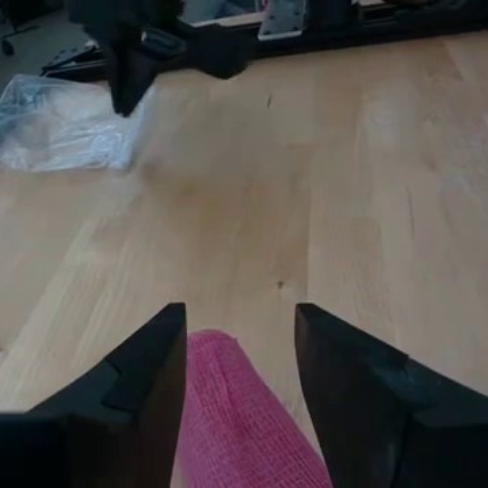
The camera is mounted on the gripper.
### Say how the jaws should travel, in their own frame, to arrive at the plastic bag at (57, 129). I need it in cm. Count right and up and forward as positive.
[-17.0, 1.3, 40.3]

